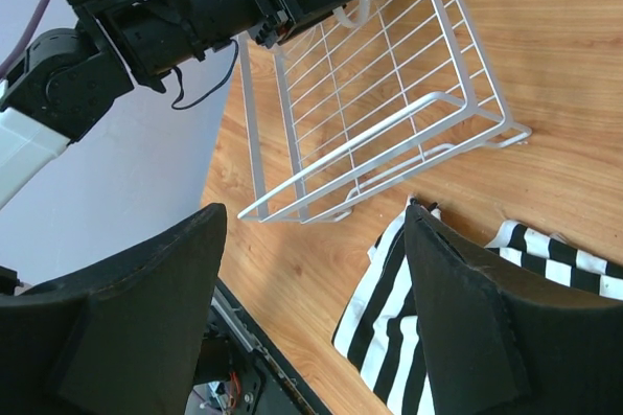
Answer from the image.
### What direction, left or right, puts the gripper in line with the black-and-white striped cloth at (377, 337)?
right

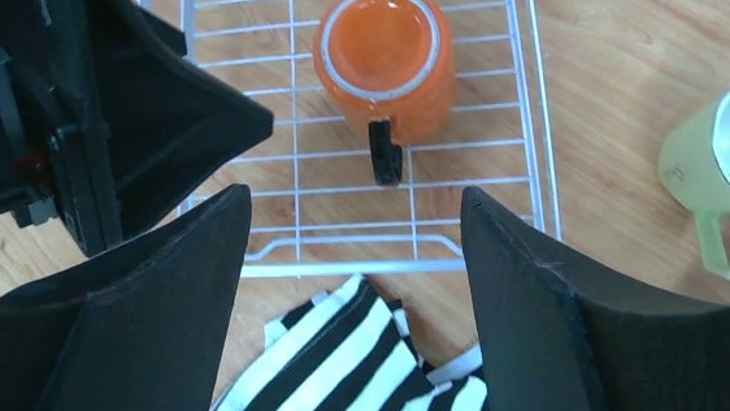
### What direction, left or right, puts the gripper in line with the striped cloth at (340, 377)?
left

